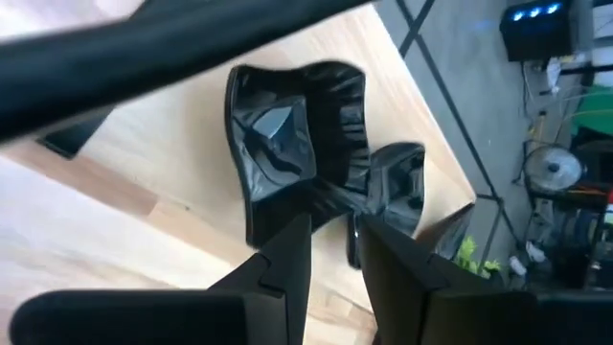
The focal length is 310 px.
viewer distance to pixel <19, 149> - 22.5 cm
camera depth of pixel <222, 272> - 34.7 cm
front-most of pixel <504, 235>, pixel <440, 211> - pixel <440, 211>
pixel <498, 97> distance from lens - 314.5 cm
